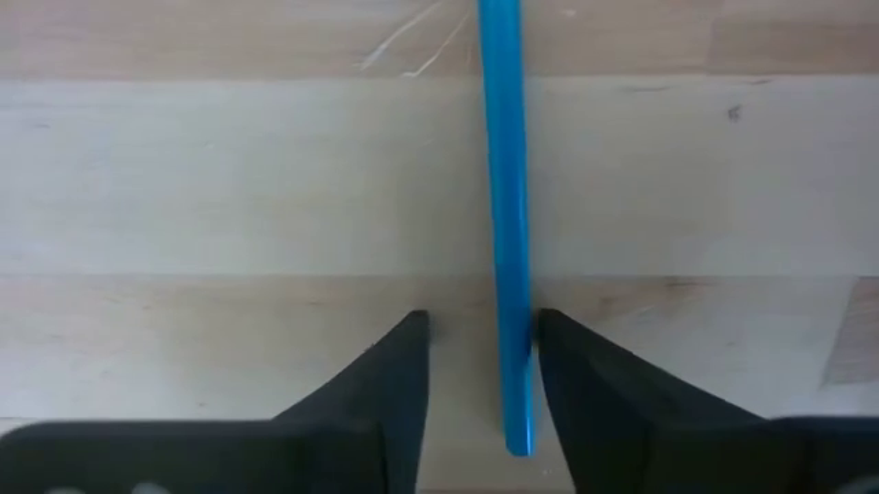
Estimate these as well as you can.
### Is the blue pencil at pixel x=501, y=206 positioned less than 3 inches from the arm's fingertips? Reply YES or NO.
YES.

